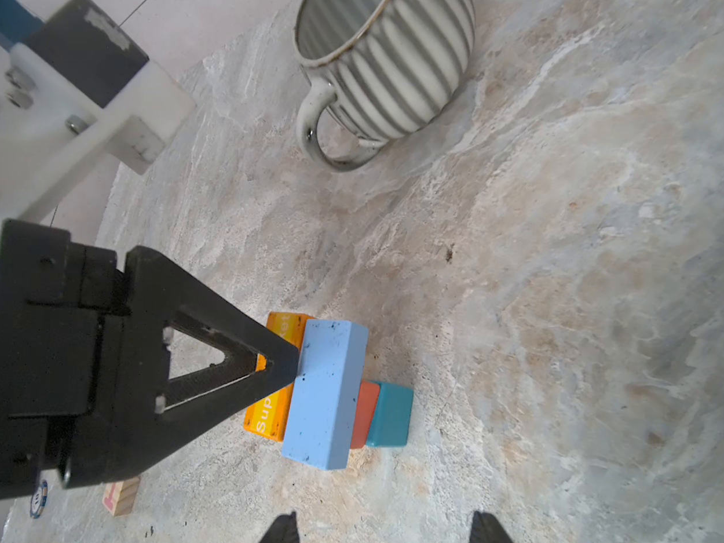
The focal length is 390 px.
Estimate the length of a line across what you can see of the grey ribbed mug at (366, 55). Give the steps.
Actual size: about 9.9 cm
Edges: (297, 55), (471, 55)
Size in the image = 471 - 297 = 174 px
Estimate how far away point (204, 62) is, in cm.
50.5
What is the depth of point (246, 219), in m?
0.36
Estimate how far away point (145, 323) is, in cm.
12.3
